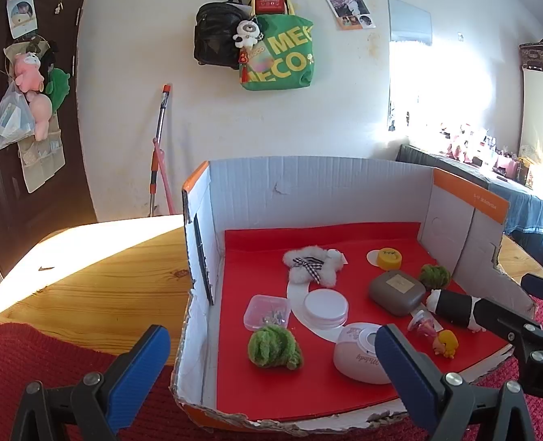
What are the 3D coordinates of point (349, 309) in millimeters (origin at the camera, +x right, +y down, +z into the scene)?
(69, 77, 202)

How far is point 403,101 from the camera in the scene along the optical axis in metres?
1.109

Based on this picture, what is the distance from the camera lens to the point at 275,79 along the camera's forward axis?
97.2 cm

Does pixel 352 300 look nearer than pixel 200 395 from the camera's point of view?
No

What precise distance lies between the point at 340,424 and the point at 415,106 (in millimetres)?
1483

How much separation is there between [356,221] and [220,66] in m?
1.118

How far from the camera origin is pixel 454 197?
236mm

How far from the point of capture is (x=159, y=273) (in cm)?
26.5

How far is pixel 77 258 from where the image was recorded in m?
0.294

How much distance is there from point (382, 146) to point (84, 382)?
1.418 metres

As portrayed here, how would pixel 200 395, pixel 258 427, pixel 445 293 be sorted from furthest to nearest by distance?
1. pixel 445 293
2. pixel 200 395
3. pixel 258 427

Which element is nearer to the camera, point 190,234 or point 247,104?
point 190,234

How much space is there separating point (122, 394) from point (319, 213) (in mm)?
264

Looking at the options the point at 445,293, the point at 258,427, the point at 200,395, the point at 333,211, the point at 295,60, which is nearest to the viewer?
the point at 258,427

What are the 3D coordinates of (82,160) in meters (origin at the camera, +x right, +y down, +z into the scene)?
(-1.151, -0.414, 1.188)

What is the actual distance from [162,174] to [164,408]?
112.6 centimetres

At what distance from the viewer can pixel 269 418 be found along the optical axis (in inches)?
4.45

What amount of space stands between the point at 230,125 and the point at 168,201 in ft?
1.625

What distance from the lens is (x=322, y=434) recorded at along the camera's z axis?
105 mm

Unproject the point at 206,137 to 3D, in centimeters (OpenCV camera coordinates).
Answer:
(-32.4, -42.6, 118.7)

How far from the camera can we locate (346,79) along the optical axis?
107.4cm

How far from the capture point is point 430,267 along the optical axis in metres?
0.220

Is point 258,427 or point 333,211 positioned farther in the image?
point 333,211
